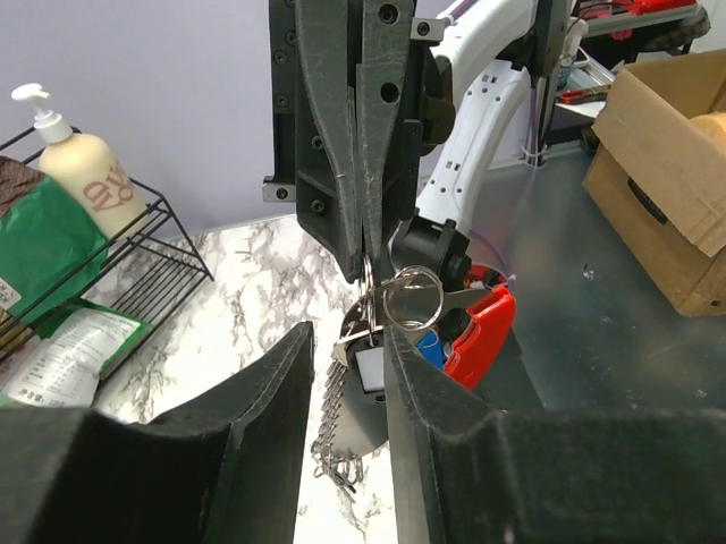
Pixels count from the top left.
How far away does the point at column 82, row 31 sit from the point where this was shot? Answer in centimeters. 58.5
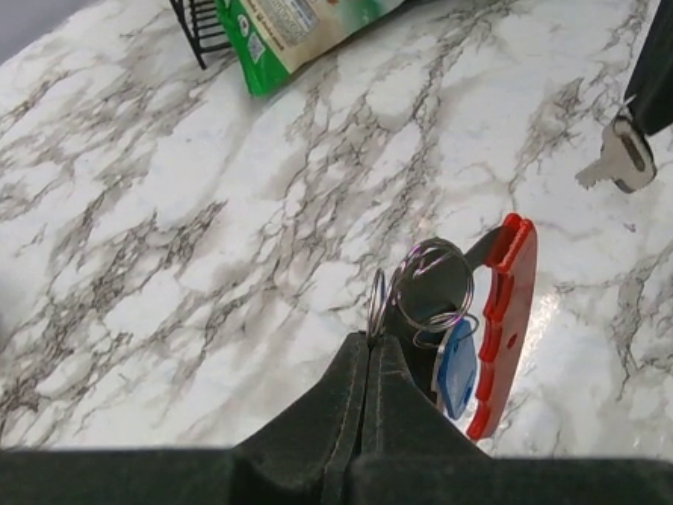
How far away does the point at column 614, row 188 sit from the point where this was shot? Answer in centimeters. 41.3
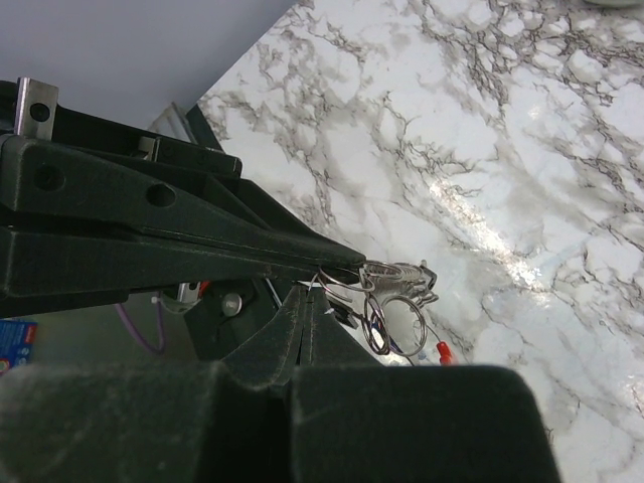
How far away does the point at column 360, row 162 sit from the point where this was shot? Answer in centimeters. 46.5
